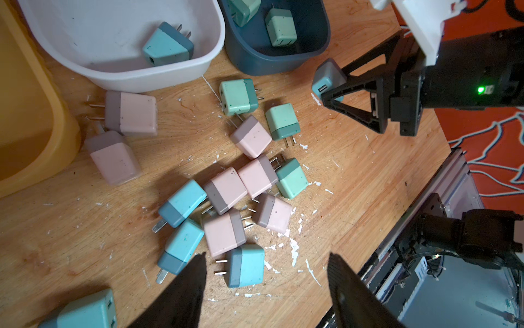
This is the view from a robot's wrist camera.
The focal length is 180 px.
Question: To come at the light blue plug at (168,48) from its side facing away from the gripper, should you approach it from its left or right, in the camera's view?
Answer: Left

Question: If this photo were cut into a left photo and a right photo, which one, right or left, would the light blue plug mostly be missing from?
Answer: Right

